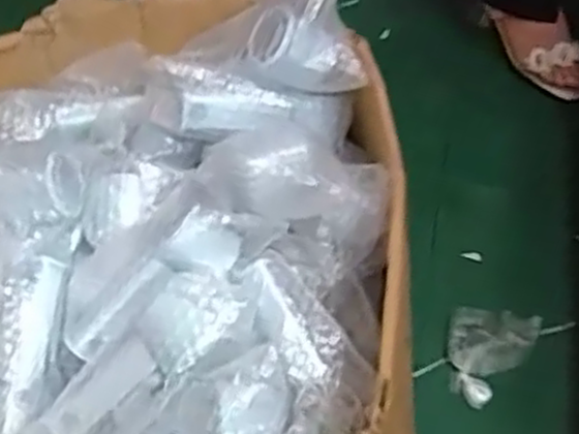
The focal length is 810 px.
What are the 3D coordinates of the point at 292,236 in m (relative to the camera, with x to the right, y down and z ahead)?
(0.002, 0.016, 0.678)

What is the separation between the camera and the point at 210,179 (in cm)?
64.4

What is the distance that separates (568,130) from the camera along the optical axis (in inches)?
42.59

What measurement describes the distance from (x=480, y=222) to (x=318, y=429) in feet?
1.744

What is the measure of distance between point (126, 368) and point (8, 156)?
0.634 ft

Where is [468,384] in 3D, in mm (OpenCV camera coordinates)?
(189, 177, 861)

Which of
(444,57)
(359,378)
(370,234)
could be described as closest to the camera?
(359,378)

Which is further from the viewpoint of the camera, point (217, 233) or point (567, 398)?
point (567, 398)

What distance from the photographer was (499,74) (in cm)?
112.2

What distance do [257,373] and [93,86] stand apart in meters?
0.356

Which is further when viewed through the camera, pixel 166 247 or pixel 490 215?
pixel 490 215

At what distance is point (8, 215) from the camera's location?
65.2cm

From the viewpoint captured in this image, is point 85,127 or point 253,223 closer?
point 253,223

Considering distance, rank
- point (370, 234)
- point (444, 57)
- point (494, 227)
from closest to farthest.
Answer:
point (370, 234) < point (494, 227) < point (444, 57)

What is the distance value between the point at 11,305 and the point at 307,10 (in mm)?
333

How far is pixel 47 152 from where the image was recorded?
2.160ft

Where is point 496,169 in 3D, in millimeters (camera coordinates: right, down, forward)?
(277, -63, 1088)

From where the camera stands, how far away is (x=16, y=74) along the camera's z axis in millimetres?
744

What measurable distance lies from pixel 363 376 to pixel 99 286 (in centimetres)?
22.4

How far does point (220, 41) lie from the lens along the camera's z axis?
71.7 centimetres

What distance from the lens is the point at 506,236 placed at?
1.025m

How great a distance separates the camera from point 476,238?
1041 mm

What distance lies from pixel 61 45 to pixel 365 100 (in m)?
0.293
